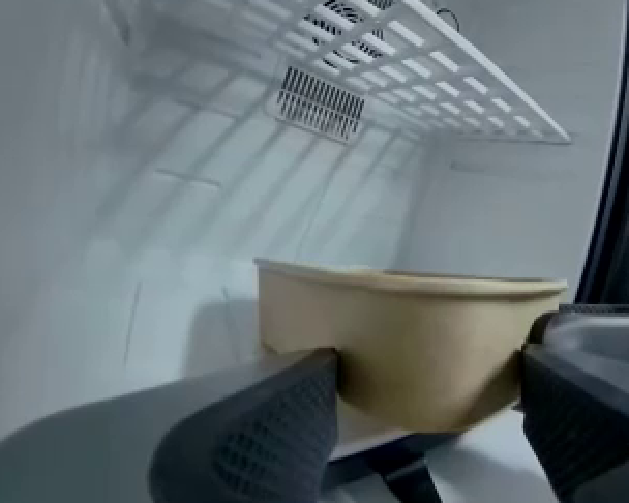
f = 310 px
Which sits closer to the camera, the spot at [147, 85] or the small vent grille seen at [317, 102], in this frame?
The spot at [147, 85].
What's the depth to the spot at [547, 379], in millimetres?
66 millimetres.
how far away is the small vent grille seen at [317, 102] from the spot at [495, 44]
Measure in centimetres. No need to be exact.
24 centimetres.
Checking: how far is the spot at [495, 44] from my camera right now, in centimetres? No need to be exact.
29 centimetres.
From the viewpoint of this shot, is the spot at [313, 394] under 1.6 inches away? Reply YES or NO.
NO.
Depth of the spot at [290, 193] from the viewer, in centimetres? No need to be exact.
31 centimetres.
